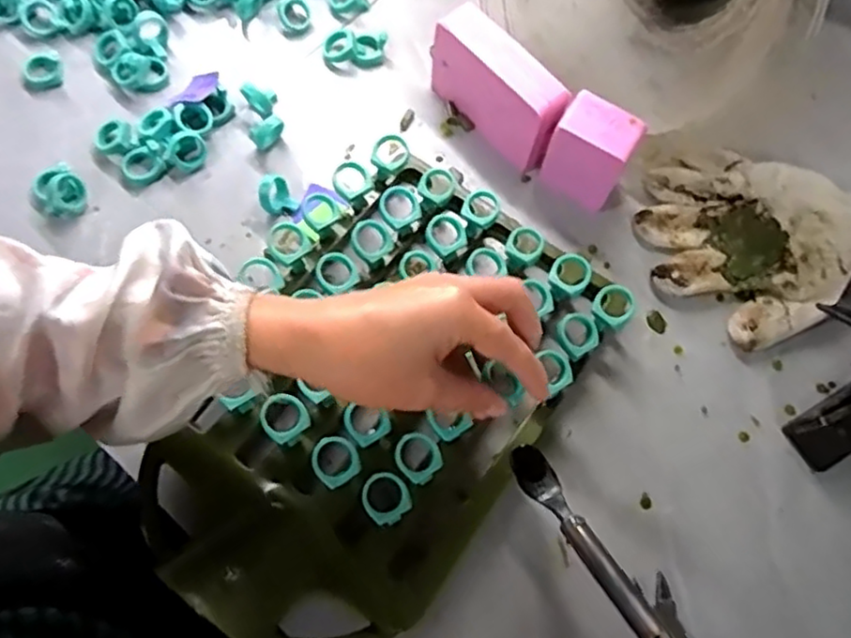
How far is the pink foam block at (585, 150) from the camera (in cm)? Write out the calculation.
Endpoints: (614, 104), (563, 195)
Physical size: about 7.5 cm
Apparent size = sqrt((614 - 563)^2 + (195 - 104)^2) = 104 px
Focal length: about 670 px
Depth = focal length * physical size / apparent size = 670 * 7.5 / 104 = 48.3 cm
